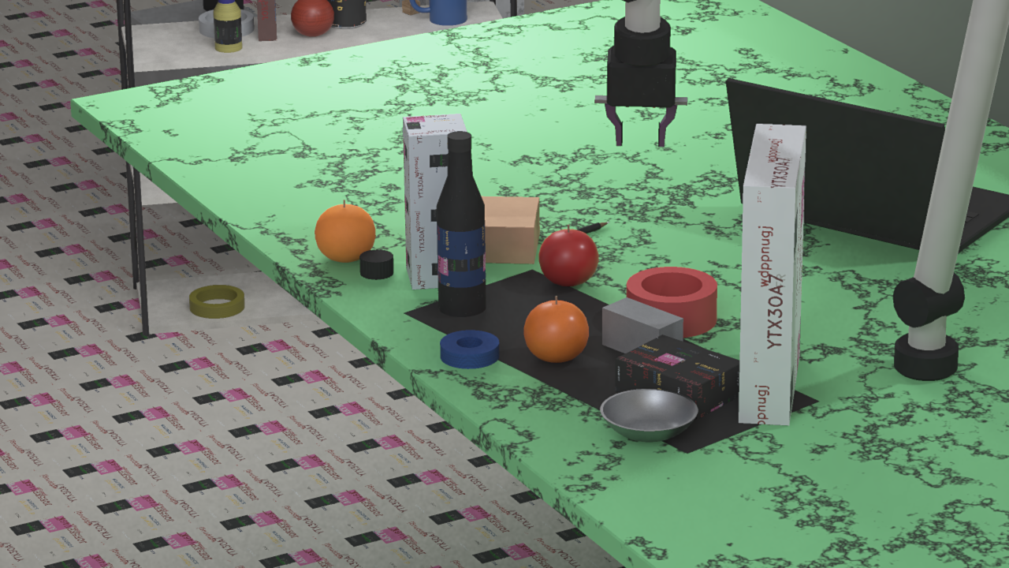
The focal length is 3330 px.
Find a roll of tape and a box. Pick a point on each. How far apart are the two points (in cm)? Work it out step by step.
Roll of tape: pixel (469, 349), depth ≈ 402.4 cm
Box: pixel (680, 372), depth ≈ 390.0 cm
Gap in the image plane ≈ 25.0 cm
Depth gap = 402.4 − 390.0 = 12.4 cm
Straight-line distance = √(gap in the image plane² + depth gap²) = √(25.0² + 12.4²) = 27.9 cm
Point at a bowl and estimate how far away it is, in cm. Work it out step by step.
Location: (649, 414)
Edge pixels: (602, 415), (696, 415)
Size in pixels = 696 − 602 = 94 px
Physical size ≈ 10.8 cm
Distance from the camera = focal length × physical size / size in pixels = 3330 × 10.8 / 94 = 382.6 cm
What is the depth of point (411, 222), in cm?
420.5
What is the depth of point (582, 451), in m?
3.812
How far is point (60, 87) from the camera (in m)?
7.286
